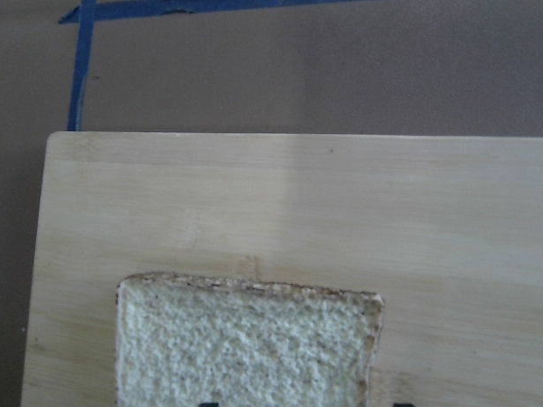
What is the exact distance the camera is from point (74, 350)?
0.653 feet

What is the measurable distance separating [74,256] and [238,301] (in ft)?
0.309

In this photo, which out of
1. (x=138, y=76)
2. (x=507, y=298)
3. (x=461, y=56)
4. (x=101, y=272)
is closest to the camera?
(x=507, y=298)

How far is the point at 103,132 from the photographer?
206 millimetres

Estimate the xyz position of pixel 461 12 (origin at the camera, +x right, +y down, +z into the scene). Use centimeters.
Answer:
(8.3, -8.3, 17.5)

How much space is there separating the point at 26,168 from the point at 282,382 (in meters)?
0.187

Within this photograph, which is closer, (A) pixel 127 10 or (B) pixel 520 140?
(B) pixel 520 140

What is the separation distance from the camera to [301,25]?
19.5 centimetres

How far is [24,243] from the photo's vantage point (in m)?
0.229

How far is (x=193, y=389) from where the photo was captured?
170 mm

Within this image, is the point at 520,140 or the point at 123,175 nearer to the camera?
the point at 520,140

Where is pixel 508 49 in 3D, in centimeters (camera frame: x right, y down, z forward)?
(9.9, -6.5, 16.9)

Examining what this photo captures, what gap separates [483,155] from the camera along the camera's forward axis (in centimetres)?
15.8

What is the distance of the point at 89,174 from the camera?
20.5 centimetres

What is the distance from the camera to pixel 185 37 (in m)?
0.213

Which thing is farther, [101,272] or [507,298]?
[101,272]

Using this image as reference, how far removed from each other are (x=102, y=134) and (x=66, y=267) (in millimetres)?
70

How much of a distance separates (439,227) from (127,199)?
0.142 meters

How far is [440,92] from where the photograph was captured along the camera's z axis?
0.573 feet

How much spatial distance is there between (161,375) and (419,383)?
0.344 ft

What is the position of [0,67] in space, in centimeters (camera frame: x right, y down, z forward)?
(-16.6, -8.3, 24.7)

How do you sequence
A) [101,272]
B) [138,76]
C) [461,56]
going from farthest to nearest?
1. [138,76]
2. [101,272]
3. [461,56]

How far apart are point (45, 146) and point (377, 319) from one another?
201 mm
